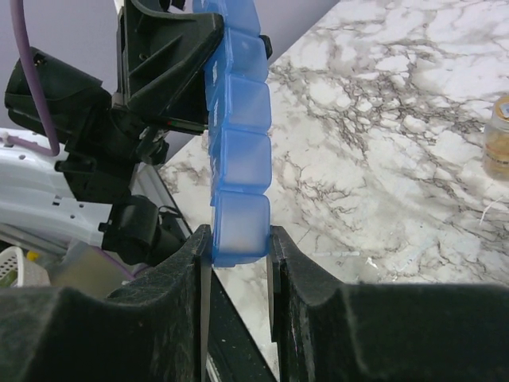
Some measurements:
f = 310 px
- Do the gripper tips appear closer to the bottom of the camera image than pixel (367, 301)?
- No.
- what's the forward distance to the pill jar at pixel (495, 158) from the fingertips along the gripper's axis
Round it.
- 6 inches forward.
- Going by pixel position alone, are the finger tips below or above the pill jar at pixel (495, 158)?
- In the image, the finger tips are below the pill jar at pixel (495, 158).
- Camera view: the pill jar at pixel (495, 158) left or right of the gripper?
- Right, as far as I can tell.
